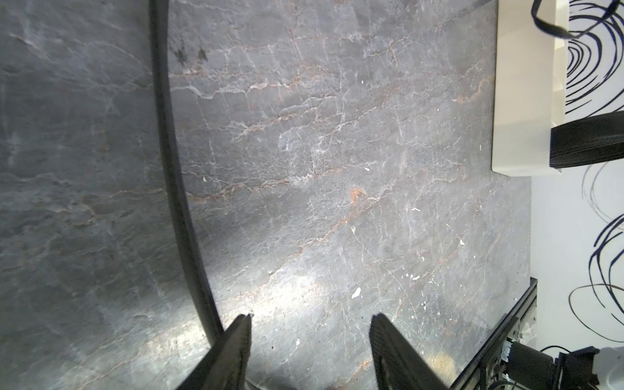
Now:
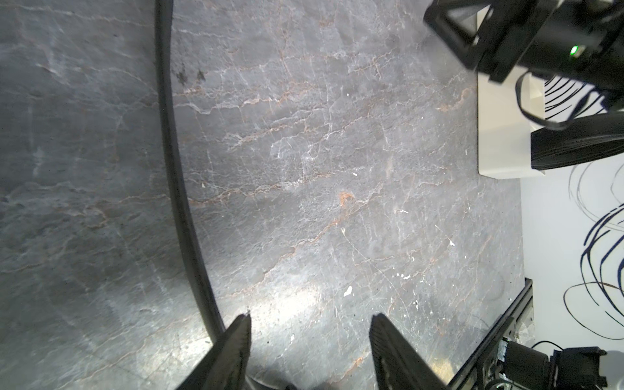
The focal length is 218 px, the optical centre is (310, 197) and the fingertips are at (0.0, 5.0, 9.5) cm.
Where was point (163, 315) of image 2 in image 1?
[160, 321]
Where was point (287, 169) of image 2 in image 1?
[296, 162]
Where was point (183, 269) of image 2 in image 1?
[182, 271]
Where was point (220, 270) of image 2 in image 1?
[222, 271]
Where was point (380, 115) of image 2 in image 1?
[395, 105]
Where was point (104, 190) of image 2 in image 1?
[93, 183]
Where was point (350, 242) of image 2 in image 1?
[360, 242]
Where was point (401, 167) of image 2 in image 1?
[414, 162]
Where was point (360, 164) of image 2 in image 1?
[373, 159]
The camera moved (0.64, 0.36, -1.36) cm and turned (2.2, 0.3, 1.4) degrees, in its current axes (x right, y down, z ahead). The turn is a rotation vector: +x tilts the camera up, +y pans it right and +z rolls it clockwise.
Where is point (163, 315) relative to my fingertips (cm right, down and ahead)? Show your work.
Match in image 1: (160, 321)
Lens distortion: small
Corrected for the turn = (160, 321) rotated by (-2.2, -0.3, -1.4) degrees = (158, 337)
Parallax in y = 337 - 315 = 22 px
Pixels from centre = 337 - 197 = 140 px
Depth = (focal length * move down - pixels from centre * move ahead) / parallax = (218 * 0.36 - 140 * (-1.36)) / 22 = (78.48 - (-190.4)) / 22 = 268.88 / 22 = 12.2 cm
Right of the camera: about -8.2 cm
Down from the camera: about 6.2 cm
Offset = (right, down, depth) - fingertips = (-8.2, 6.2, 12.2) - (0.0, 5.0, 9.5) = (-8.2, 1.2, 2.7) cm
Between the fingers? no
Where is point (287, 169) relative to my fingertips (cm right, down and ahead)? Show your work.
Match in image 1: (296, 162)
Lens distortion: small
Corrected for the turn = (296, 162) rotated by (-2.2, -0.3, -1.4) degrees = (294, 171)
Parallax in x = 294 - 287 = 7 px, too small to triangulate
Depth by eye: about 17.2 cm
Right of the camera: about -1.8 cm
Down from the camera: about -2.0 cm
Offset = (right, down, depth) - fingertips = (-1.8, -2.0, 17.2) - (0.0, 5.0, 9.5) = (-1.8, -7.0, 7.7) cm
Between the fingers? no
